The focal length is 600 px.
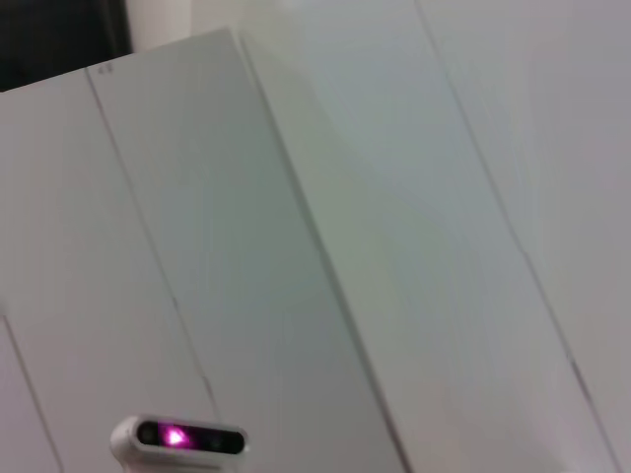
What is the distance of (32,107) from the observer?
1.40m

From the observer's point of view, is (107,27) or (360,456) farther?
(107,27)

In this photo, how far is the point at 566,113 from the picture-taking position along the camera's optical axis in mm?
503

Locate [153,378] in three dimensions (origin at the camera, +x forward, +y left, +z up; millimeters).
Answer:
(1396, 392, -324)

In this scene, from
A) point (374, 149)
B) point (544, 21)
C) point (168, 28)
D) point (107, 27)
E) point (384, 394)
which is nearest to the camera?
point (544, 21)

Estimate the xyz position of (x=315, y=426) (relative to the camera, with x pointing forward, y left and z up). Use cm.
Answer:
(142.9, 1.7, -44.5)

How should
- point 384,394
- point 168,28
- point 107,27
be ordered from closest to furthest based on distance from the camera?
point 384,394, point 168,28, point 107,27

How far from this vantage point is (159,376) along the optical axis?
1398mm

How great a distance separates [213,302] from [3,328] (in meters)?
0.46

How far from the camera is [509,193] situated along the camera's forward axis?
608 mm

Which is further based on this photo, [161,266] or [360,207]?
[161,266]

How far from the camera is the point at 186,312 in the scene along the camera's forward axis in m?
1.41

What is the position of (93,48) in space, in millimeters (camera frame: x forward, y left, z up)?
(3875, 1471, 1229)

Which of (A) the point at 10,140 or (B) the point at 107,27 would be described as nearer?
(A) the point at 10,140

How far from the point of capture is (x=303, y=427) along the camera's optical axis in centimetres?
142.8

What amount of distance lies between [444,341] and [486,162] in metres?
0.34

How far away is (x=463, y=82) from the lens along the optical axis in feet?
2.02

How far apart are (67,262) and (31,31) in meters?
3.19

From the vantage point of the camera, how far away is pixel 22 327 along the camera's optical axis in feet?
4.43

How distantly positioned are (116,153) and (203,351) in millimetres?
511

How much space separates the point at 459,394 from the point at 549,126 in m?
0.49

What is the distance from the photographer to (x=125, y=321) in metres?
1.40

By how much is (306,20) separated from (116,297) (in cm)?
79.7
